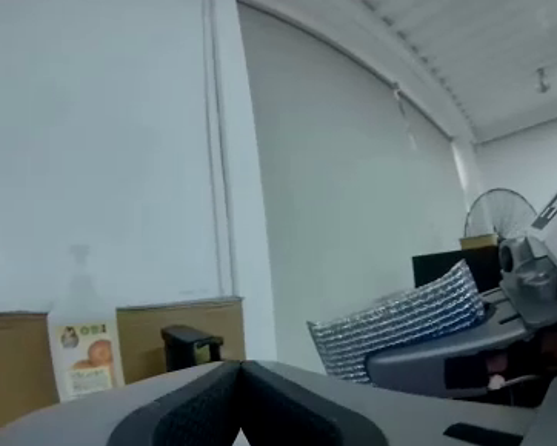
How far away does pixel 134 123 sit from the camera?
45.5 cm

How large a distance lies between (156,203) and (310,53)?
4.703 ft

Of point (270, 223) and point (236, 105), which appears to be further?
point (270, 223)

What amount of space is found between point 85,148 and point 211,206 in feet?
1.019

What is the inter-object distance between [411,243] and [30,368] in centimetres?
188.3

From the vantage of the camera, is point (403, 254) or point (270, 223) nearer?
point (270, 223)

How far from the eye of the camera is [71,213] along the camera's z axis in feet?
1.112

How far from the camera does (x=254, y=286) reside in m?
0.518

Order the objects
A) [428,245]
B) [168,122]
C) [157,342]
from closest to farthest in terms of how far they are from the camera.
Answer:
[157,342], [168,122], [428,245]

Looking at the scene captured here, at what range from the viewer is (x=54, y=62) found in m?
0.354

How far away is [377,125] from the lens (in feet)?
5.234

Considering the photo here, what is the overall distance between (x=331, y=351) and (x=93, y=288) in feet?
1.033

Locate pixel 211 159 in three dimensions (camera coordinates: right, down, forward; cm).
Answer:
(-16.0, -16.1, 55.0)

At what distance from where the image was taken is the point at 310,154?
1.072m

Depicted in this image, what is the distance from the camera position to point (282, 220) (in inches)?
35.05

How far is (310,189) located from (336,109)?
0.621m

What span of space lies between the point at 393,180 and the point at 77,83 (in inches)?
66.10

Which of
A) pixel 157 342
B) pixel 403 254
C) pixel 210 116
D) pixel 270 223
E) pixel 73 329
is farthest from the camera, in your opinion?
pixel 403 254

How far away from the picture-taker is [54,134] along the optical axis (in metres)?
0.340

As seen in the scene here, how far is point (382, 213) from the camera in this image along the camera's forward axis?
1.361 metres

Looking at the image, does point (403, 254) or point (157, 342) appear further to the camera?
point (403, 254)

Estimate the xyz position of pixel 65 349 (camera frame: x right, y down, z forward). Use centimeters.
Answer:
(-27.0, 16.2, 19.4)

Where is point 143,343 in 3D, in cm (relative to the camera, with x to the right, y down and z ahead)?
(-23.9, 21.9, 33.8)
